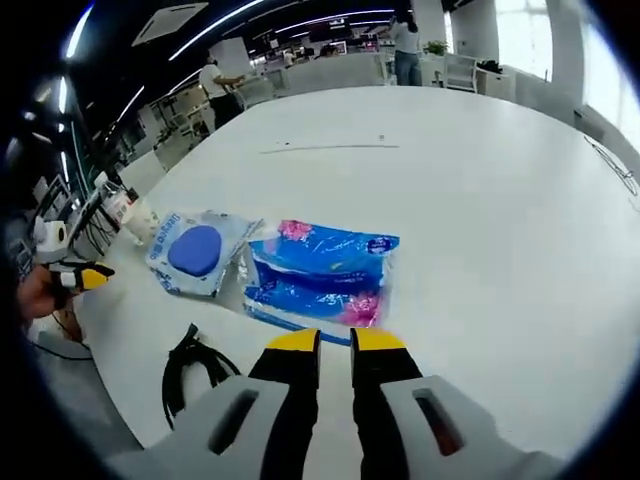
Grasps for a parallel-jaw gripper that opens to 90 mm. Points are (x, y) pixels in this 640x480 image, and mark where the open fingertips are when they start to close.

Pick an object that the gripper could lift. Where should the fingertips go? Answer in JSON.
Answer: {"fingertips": [[293, 310], [314, 251]]}

